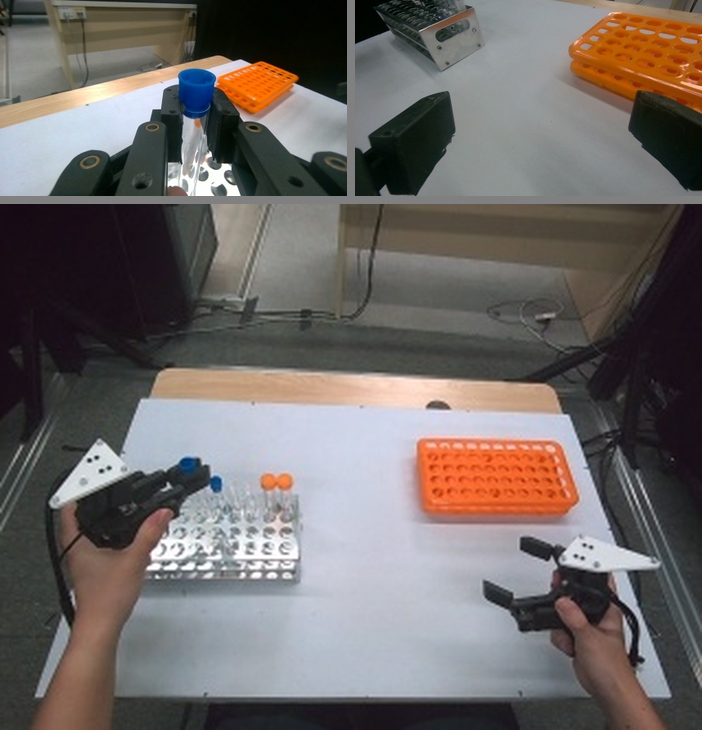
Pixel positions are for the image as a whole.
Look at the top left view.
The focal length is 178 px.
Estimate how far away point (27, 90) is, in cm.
151.5
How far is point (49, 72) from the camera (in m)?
1.79
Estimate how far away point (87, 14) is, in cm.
131.6
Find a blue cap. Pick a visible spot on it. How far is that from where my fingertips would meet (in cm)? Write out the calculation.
Where the fingertips would meet: pixel (189, 100), depth: about 11.2 cm
Blue cap: pixel (196, 88), depth: about 8.8 cm
Forward = object depth - fingertip depth = 8.8 - 11.2 = -2.4 cm
Right of the fingertips: about 0.2 cm
Down from the fingertips: about -0.7 cm
Total distance = sqrt(forward^2 + right^2 + down^2) = sqrt((-2.4)^2 + 0.2^2 + (-0.7)^2) = 2.5 cm
